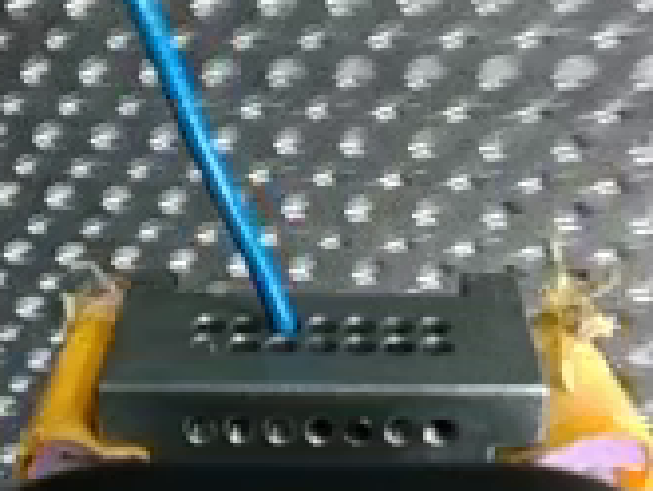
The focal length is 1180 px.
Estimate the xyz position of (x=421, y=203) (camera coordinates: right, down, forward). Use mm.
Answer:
(27, -12, 338)

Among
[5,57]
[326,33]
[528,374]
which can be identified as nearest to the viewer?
[528,374]

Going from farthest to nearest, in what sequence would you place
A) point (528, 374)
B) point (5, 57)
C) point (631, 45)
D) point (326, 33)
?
point (5, 57) > point (326, 33) > point (631, 45) > point (528, 374)

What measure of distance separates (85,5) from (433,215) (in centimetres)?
11.9

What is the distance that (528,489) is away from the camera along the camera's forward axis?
0.084m

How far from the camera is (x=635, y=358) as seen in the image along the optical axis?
337mm

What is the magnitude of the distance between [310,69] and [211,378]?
228 mm

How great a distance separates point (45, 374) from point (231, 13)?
0.148 meters

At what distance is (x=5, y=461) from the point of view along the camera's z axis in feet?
1.399

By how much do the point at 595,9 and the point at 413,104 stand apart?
0.055m

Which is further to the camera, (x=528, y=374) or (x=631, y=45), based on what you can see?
(x=631, y=45)

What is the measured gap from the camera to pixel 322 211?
1.144 feet

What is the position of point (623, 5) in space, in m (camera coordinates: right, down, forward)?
(0.075, -0.060, 0.301)

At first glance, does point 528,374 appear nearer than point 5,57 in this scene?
Yes

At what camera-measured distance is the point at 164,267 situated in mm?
373

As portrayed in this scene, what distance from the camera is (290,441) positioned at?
0.113 m

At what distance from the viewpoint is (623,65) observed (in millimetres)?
306

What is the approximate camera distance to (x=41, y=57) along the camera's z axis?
1.172 ft

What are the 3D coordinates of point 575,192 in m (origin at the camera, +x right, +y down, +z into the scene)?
(0.068, -0.014, 0.323)

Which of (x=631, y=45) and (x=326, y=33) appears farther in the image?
(x=326, y=33)

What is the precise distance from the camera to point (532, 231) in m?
0.331
